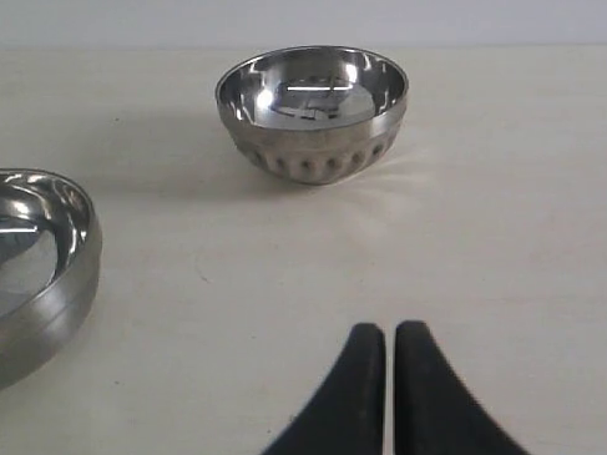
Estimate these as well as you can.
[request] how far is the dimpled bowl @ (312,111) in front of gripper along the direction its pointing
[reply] 0.359 metres
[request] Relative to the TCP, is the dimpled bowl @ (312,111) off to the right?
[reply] no
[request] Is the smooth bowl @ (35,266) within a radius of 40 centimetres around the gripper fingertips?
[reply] yes
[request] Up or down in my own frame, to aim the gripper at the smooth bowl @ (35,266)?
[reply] down
